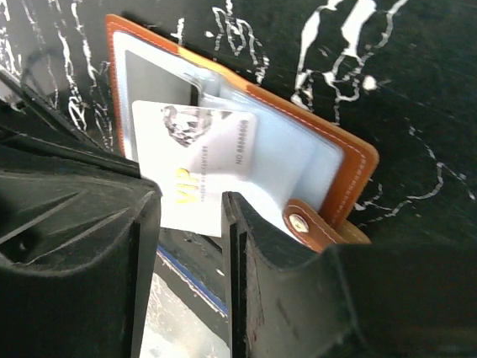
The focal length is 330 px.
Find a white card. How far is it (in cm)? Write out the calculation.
Position in the image: (193, 149)
Endpoints: (139, 164), (247, 176)
Size in the image = sqrt((247 - 139)**2 + (176 - 164)**2) = 109 px
True size ~ 5.4 cm
Distance = focal length * true size / size in the image = 330 * 5.4 / 109 = 16.3 cm
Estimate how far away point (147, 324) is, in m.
0.49
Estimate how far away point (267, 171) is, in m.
0.15
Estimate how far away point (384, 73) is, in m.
0.10
